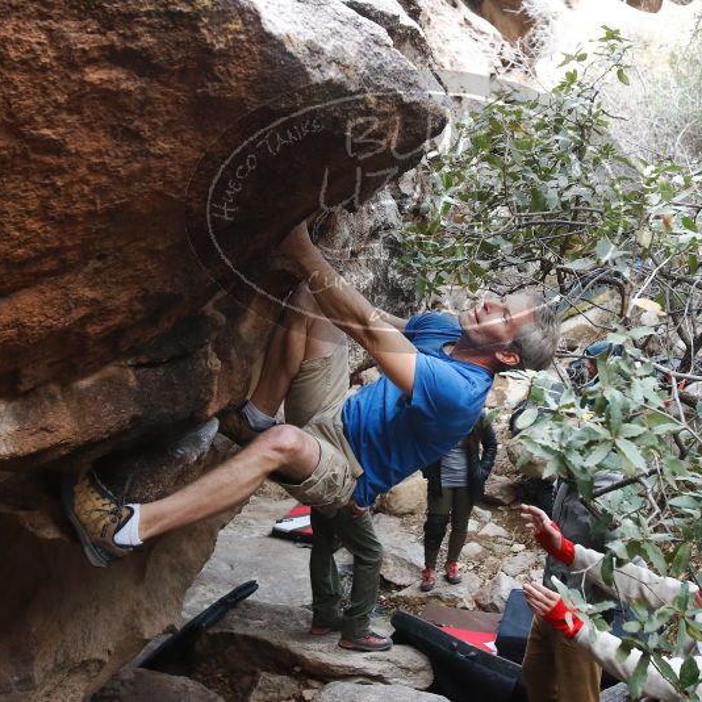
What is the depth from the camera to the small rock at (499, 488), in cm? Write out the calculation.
Edges: (483, 491), (516, 491)
Actual span parallel to the image plane ≈ 27.0 cm
Span in pixels = 516 - 483 = 33 px
Focal length ≈ 940 px
Depth = focal length · actual span / span in pixels = 940 · 27.0 / 33 = 769.1 cm
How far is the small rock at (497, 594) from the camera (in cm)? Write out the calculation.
Edges: (510, 576), (483, 609)
Actual span parallel to the image plane ≈ 26.6 cm
Span in pixels = √((510 - 483)² + (609 - 576)²) = 43 px
Depth = focal length · actual span / span in pixels = 940 · 26.6 / 43 = 581.5 cm
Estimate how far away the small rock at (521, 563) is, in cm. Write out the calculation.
Edges: (502, 571), (540, 556)
Actual span parallel to the image plane ≈ 29.2 cm
Span in pixels = √((540 - 502)² + (571 - 556)²) = 41 px
Depth = focal length · actual span / span in pixels = 940 · 29.2 / 41 = 669.5 cm
